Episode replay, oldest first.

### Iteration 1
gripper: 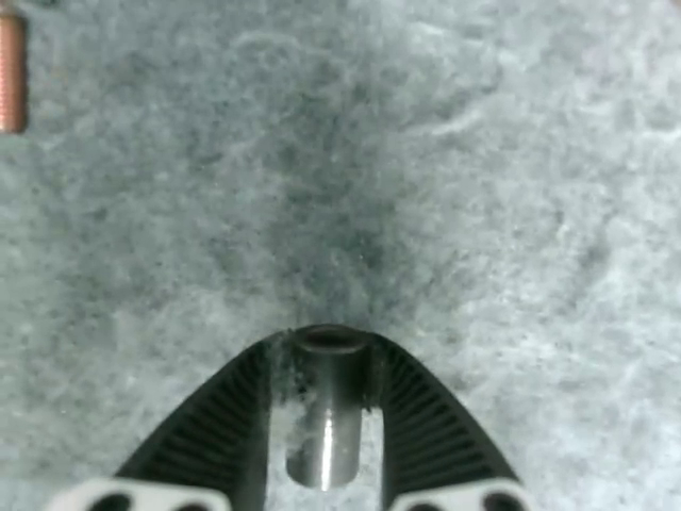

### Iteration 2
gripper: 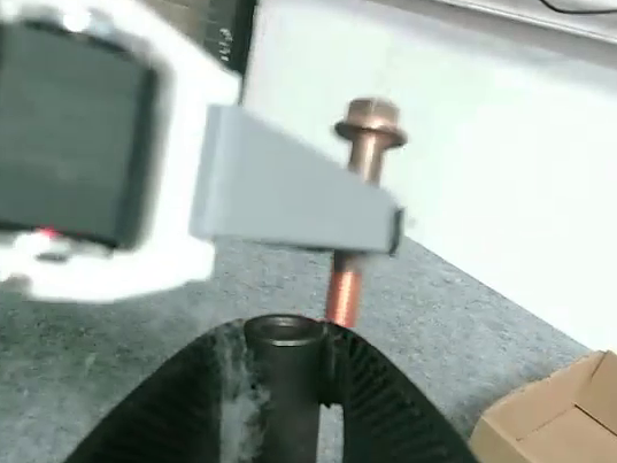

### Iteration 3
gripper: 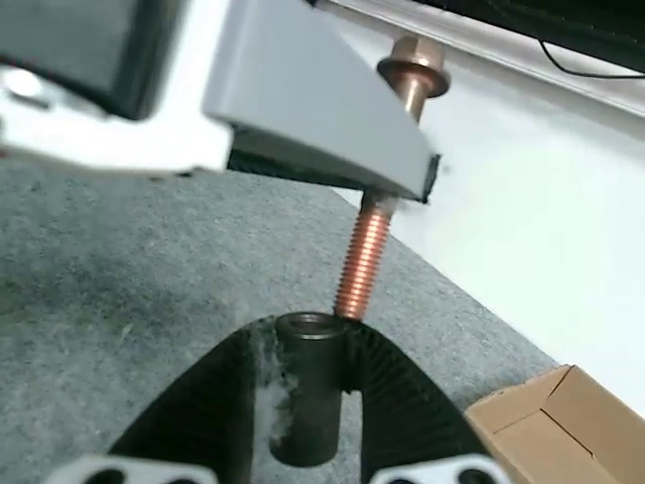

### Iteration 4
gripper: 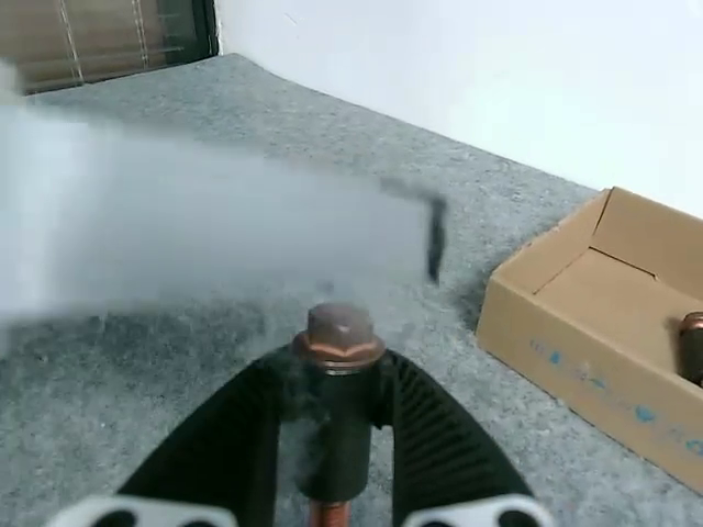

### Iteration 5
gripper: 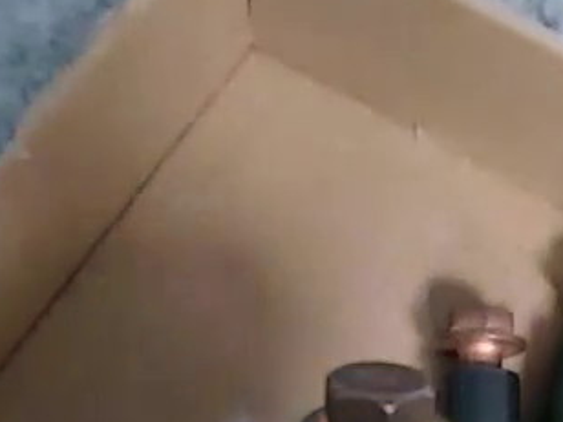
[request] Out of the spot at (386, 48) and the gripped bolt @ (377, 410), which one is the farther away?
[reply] spot at (386, 48)
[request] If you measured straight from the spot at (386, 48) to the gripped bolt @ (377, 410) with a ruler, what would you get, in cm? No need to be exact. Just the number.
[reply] 12
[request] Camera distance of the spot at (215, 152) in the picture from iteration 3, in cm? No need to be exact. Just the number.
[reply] 7
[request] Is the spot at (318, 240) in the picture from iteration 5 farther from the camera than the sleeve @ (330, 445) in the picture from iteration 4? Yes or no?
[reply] Yes
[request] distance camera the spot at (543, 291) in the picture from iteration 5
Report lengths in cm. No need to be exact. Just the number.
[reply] 21
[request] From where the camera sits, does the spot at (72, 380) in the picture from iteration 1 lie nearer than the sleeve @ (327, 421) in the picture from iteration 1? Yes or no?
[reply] No
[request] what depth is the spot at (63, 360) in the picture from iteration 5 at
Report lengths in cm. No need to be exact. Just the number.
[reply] 20
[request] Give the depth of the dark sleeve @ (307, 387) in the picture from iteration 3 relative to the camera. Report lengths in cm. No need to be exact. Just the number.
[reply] 11
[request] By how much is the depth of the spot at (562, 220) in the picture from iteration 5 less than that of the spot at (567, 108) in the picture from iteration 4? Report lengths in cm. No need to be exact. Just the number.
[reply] 23
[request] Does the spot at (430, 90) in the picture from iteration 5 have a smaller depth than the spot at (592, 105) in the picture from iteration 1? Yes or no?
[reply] No
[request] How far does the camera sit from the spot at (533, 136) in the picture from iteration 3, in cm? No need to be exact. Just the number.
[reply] 49
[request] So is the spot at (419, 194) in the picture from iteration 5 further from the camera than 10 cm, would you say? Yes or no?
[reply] Yes
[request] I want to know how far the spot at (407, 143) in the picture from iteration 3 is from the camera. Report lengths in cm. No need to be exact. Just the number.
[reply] 11
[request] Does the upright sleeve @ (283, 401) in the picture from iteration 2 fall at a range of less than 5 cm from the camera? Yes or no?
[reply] No
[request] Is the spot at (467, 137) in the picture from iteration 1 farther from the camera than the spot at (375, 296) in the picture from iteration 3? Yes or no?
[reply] No
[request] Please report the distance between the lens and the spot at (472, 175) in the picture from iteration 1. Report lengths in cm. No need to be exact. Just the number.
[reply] 13
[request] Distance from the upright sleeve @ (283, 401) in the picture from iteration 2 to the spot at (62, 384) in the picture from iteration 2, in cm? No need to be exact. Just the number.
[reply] 21
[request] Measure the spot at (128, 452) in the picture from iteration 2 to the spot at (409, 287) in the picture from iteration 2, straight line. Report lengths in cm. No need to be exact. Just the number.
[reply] 39
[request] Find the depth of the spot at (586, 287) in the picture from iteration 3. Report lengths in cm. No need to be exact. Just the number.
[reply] 46
